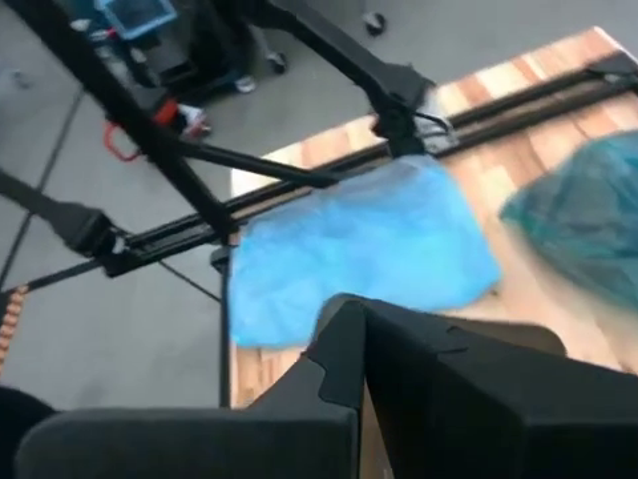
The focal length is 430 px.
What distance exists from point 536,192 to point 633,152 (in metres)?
0.112

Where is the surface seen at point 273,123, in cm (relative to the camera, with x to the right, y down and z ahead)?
(-24.9, -63.0, 233.9)

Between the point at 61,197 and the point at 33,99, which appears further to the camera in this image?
the point at 33,99

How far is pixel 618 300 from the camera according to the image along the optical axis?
0.483 meters

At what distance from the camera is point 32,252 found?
2.499 meters

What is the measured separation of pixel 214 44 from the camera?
8.648ft

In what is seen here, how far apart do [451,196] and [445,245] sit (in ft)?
0.281

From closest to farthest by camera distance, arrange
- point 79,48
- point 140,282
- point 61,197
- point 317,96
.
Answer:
1. point 79,48
2. point 140,282
3. point 317,96
4. point 61,197

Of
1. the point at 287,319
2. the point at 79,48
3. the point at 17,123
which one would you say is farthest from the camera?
the point at 17,123

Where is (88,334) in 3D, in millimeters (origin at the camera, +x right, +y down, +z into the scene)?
(-1057, 436, 1958)

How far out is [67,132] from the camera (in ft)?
10.517

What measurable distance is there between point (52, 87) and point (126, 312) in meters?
2.942

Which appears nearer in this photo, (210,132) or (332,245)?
(332,245)

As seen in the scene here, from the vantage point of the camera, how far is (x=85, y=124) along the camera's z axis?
3.152 meters

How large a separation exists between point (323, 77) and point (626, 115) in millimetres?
1940

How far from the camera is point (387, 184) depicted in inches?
27.33

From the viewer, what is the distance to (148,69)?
256.2cm

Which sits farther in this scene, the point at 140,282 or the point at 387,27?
the point at 387,27

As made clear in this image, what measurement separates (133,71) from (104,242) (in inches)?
81.18

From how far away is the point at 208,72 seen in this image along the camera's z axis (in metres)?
2.661

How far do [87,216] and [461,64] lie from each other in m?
1.871

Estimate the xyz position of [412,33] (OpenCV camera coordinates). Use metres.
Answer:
(0.511, -1.119, 2.341)

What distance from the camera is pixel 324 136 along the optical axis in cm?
89.9
